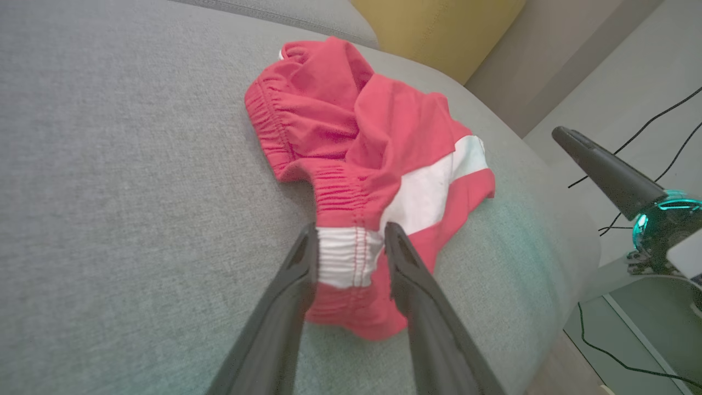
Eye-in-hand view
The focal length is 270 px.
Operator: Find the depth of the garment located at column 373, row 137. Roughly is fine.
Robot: Around 6in
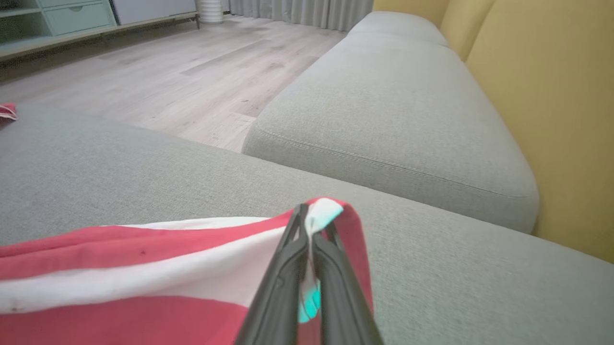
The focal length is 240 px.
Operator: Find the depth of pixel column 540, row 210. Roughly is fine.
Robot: Around 16in
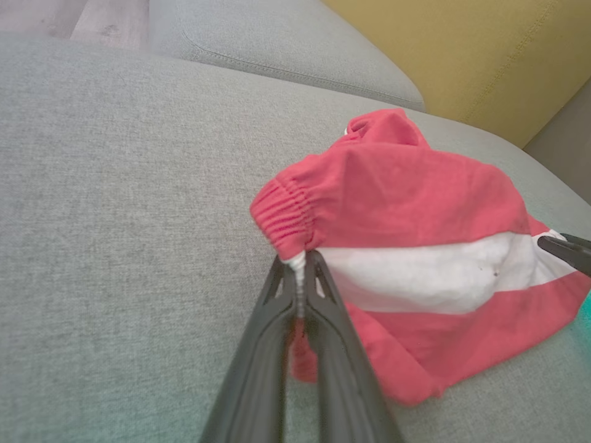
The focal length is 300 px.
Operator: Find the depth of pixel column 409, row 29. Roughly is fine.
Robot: Around 31in
